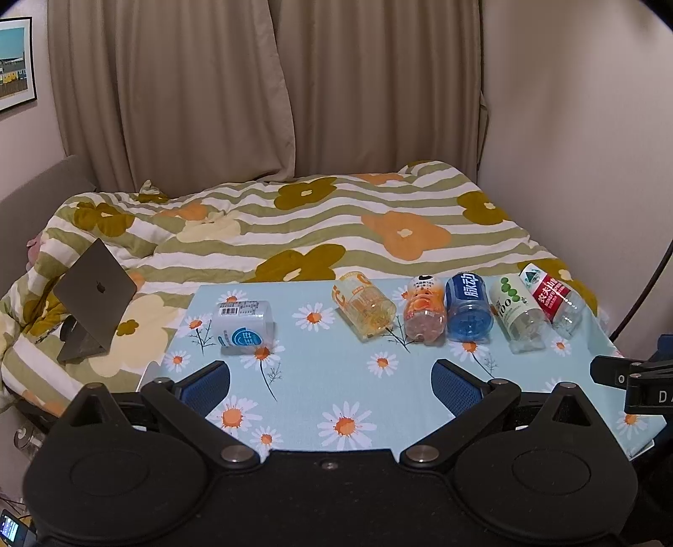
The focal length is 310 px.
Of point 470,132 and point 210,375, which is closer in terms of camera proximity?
point 210,375

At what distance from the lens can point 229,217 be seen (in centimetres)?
112.3

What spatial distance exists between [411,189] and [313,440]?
1181 millimetres

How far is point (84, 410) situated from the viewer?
0.227 ft

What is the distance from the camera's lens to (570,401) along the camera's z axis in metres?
0.076

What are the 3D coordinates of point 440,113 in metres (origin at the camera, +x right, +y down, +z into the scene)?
(0.571, -0.918, 1.358)

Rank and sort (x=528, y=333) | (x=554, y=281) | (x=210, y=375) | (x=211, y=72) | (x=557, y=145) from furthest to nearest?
1. (x=211, y=72)
2. (x=557, y=145)
3. (x=554, y=281)
4. (x=528, y=333)
5. (x=210, y=375)

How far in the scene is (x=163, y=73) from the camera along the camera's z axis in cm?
106.7

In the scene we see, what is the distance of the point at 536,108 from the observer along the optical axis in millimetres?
854

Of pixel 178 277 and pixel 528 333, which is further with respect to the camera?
pixel 178 277

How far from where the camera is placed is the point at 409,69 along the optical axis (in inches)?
47.60

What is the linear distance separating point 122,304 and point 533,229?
1.480 metres

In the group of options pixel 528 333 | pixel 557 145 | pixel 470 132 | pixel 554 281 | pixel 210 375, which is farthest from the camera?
pixel 470 132

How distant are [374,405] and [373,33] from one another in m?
1.508

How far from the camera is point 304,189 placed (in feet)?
4.169

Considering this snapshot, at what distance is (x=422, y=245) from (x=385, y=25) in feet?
3.596

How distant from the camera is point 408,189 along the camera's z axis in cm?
125.5

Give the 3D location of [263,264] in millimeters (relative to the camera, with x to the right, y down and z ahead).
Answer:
(-197, -78, 910)

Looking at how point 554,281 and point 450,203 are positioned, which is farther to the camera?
point 450,203

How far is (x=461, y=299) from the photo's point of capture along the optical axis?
39.2cm

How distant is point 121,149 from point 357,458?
181.5 cm

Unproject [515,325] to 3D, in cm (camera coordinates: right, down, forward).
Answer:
(25.3, 4.6, 37.4)

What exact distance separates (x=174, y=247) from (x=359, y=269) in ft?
2.089
